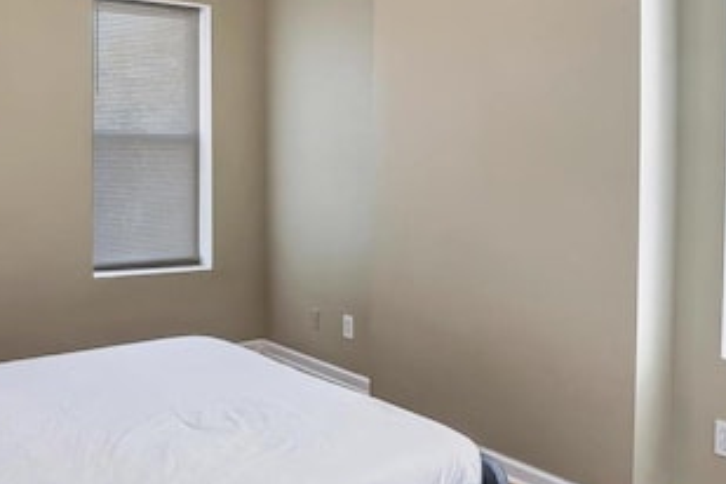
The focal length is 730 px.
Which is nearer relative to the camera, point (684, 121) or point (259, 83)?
point (684, 121)

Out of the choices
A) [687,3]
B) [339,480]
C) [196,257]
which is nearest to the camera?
[339,480]

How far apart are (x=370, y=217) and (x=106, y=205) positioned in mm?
1503

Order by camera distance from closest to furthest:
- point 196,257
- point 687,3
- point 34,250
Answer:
point 687,3 < point 34,250 < point 196,257

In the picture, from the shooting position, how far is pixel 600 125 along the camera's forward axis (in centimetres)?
273

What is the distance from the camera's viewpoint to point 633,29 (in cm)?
261

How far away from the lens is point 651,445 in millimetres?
2848

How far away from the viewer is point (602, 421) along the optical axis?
2.84 metres

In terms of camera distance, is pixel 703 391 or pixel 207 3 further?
pixel 207 3

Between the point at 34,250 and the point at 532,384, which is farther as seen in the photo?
the point at 34,250

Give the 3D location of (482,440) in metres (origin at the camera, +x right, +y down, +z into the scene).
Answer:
(0.46, 0.80, 3.22)

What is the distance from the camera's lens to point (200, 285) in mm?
4403

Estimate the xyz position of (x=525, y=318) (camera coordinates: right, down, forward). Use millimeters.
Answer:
(597, 284, 3026)

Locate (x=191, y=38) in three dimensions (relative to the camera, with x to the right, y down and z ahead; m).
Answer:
(-1.06, -1.25, 4.32)

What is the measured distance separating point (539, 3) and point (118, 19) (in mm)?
2374

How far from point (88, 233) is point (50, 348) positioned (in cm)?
66

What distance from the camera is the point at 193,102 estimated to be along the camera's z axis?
14.4 ft

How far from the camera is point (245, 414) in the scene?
2317 millimetres

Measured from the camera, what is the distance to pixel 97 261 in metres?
4.03

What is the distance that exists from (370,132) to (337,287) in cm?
92

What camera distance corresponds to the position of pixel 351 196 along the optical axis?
4071mm

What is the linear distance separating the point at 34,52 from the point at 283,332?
2.25 metres

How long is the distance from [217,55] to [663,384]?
291 cm
